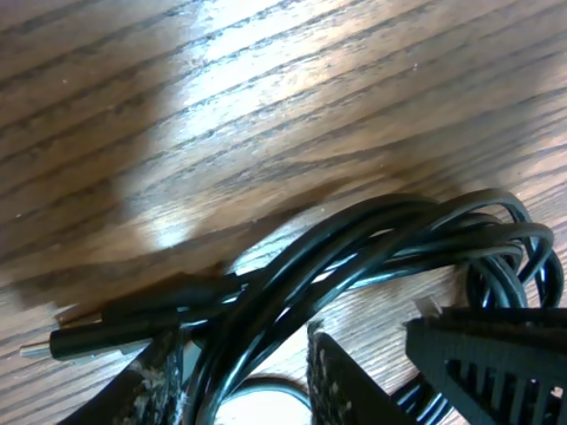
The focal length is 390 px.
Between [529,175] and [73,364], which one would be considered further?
[529,175]

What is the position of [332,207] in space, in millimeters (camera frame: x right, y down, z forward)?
(15, -2, 119)

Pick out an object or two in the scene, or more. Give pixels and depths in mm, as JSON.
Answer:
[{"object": "plug", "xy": [109, 340], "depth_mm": 98}]

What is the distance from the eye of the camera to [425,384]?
178 mm

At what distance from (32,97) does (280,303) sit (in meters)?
0.078

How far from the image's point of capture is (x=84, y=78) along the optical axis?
0.078 metres

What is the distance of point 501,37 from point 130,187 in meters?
0.115

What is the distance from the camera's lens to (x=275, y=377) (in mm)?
141

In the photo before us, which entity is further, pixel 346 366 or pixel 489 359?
pixel 489 359

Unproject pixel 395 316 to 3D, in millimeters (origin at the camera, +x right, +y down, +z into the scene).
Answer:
(43, 41, 154)

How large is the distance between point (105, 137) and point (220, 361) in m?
0.067

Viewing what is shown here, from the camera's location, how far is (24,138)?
77 mm

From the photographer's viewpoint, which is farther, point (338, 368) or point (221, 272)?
point (221, 272)

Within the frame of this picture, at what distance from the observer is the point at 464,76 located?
0.119m

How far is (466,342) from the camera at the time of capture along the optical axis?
0.116m

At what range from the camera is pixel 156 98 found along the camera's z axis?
85 mm

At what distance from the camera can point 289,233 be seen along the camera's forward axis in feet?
0.381

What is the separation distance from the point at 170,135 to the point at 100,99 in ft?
0.056
